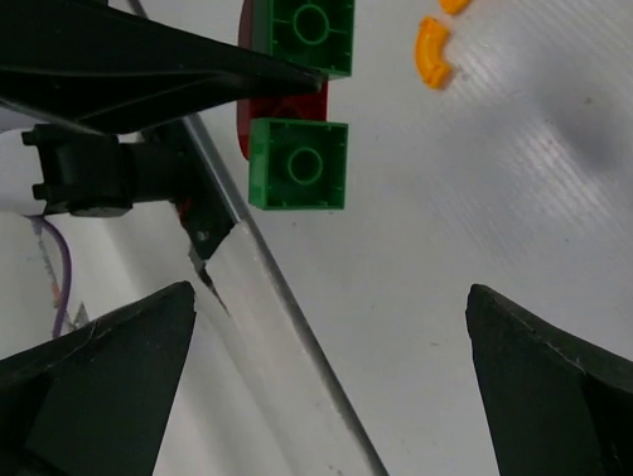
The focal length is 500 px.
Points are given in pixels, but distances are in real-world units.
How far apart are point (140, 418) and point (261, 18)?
0.412 ft

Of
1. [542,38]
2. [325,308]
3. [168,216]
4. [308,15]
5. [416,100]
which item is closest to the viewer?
[308,15]

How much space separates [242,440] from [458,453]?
306 mm

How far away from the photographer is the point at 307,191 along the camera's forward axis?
0.179 metres

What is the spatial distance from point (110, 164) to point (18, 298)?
2.177 meters

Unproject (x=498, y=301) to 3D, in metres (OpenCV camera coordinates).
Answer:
(0.045, 0.016, 0.121)

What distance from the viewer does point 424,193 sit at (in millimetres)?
323

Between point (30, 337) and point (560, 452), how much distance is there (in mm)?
2545

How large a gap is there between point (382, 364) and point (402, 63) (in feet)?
0.709

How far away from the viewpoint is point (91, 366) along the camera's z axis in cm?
9.4

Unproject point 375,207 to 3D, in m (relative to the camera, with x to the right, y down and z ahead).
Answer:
(0.043, -0.022, 0.358)

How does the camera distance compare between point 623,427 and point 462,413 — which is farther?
point 462,413

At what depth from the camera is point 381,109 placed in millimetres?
340

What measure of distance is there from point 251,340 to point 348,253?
168 mm

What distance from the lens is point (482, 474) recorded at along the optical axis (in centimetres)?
31.9

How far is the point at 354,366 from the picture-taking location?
39.6cm

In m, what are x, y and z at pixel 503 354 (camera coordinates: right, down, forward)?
(0.043, 0.026, 0.111)

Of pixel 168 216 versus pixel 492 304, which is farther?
pixel 168 216

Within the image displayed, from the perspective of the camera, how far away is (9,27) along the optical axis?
10.8cm

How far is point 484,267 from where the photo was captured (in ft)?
0.974

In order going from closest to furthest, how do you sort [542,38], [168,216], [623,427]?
1. [623,427]
2. [542,38]
3. [168,216]

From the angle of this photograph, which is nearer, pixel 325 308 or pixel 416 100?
pixel 416 100

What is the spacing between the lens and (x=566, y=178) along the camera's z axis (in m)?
0.253
